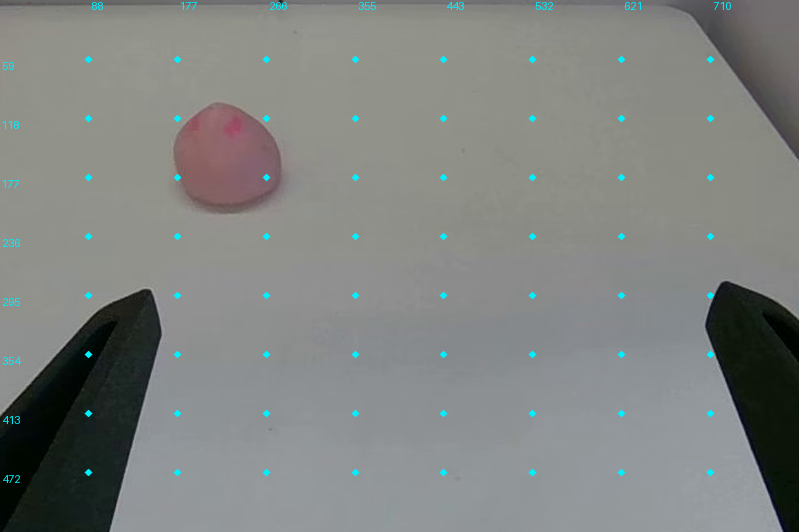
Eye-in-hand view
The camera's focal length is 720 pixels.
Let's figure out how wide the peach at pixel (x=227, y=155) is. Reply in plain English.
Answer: The peach at pixel (x=227, y=155) is roughly 62mm across.
